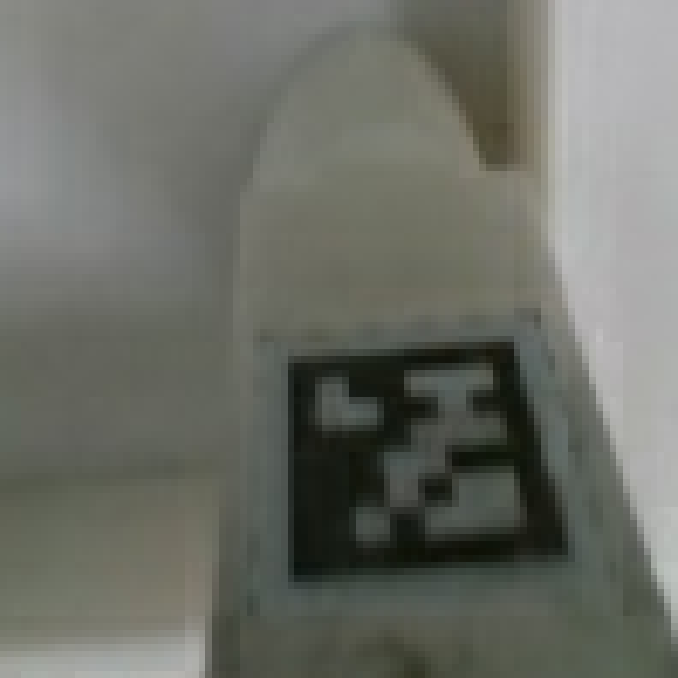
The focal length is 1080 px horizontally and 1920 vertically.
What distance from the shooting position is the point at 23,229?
5.88 inches

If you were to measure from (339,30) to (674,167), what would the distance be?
4.6cm

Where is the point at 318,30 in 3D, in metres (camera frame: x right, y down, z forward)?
(-0.003, -0.023, 0.145)

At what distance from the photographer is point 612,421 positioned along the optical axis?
0.424ft

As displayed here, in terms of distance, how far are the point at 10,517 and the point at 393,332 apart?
8.3cm

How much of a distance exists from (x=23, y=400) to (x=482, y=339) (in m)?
0.088

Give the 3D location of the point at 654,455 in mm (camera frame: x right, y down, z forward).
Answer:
(38, 8, 130)

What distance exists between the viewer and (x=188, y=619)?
0.136m

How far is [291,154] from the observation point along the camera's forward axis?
133 millimetres

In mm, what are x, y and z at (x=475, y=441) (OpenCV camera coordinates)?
(10, 4, 79)

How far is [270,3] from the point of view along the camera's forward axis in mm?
144

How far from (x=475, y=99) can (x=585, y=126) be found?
0.029m

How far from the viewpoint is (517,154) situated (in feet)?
0.466

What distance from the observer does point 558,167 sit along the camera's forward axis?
12.3 cm

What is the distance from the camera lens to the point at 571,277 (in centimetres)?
12.5

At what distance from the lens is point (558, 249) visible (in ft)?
0.407

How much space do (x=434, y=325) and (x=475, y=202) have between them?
0.046 feet

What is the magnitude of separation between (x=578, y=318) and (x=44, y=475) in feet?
0.256
